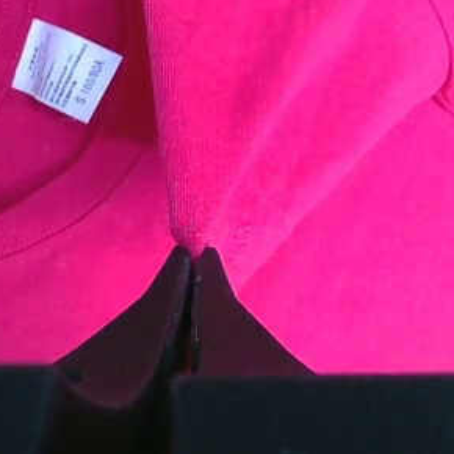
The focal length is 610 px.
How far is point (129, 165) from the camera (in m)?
0.24
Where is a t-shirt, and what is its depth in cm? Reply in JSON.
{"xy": [360, 100], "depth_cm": 27.7}
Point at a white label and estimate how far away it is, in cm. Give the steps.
Location: (68, 72)
Opposite edges: (47, 105), (79, 36)
Span in the image = √((79 - 47)² + (105 - 36)²) = 76 px
Actual span ≈ 2.5 cm
Depth = focal length × actual span / span in the image = 610 × 2.5 / 76 = 20.1 cm
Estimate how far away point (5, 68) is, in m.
0.21
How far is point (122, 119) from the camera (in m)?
0.23
